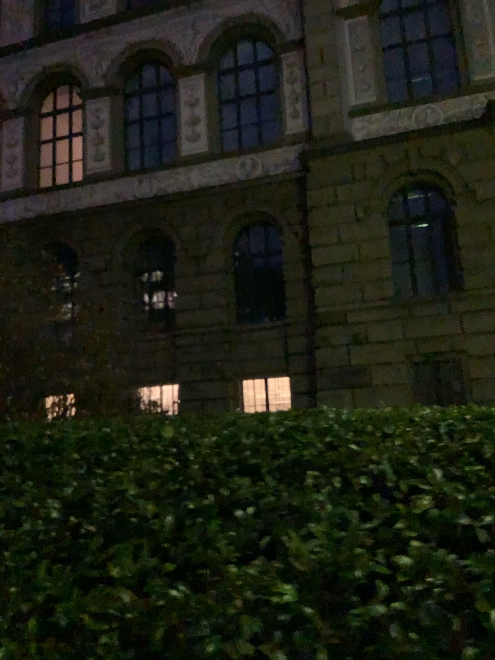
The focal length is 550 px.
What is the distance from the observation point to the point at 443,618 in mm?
1216

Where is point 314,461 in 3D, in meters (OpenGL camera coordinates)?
(0.23, -0.48, -1.90)

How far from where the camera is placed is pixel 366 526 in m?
1.50

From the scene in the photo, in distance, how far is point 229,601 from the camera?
53.1 inches

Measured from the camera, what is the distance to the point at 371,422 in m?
2.15

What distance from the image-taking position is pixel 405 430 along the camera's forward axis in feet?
6.62

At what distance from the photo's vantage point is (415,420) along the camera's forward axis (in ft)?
6.98

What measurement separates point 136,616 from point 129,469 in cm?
59

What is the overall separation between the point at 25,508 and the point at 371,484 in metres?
1.13

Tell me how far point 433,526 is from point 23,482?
4.61 ft

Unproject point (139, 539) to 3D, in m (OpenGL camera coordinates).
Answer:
(-0.32, -0.64, -1.64)

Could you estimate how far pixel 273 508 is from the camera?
1.67 metres

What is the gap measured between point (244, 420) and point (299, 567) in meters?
1.08

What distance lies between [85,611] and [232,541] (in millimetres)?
416

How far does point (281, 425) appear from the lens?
7.45ft

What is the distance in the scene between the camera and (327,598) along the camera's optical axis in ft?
4.43

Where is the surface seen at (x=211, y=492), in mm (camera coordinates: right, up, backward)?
(-112, -545, -1778)
